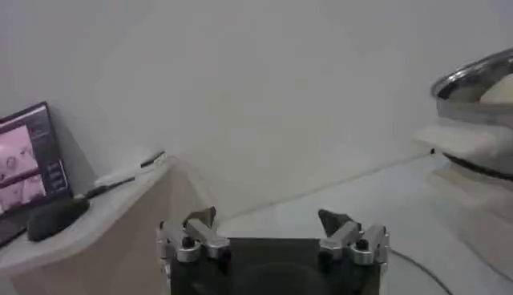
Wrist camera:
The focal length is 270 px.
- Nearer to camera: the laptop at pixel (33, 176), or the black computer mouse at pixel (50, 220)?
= black computer mouse
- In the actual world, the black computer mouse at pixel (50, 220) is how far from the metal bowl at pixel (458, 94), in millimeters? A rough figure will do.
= 644
